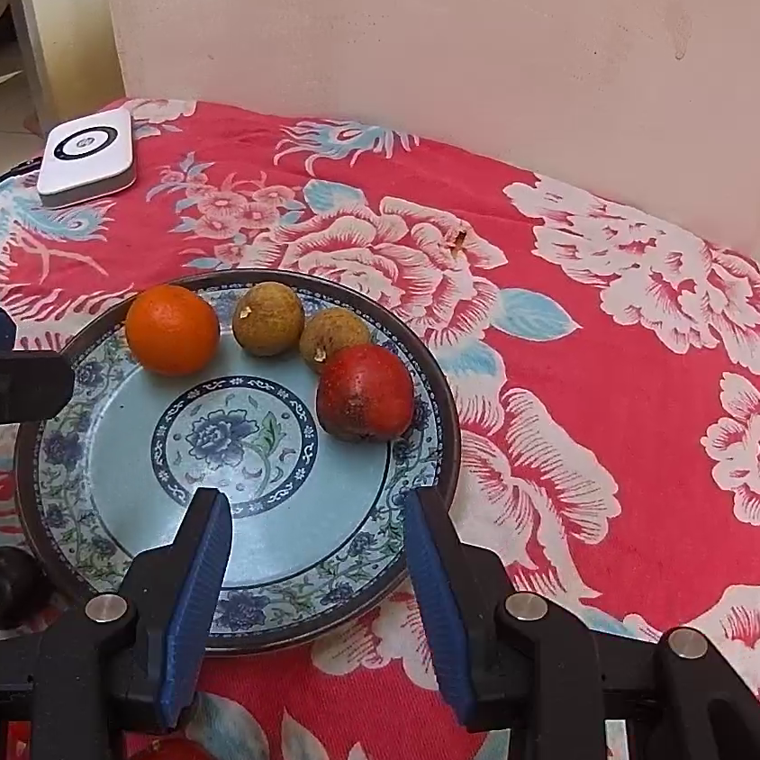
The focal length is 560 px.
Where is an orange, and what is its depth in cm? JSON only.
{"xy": [171, 326], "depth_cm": 18.7}
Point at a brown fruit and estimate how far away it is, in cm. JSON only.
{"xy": [266, 321], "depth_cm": 19.3}
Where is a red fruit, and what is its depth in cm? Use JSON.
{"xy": [366, 386], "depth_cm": 16.7}
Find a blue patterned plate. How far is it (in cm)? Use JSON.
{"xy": [111, 472], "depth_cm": 17.7}
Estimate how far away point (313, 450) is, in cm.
18.3
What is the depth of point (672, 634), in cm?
6.6
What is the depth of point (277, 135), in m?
0.32
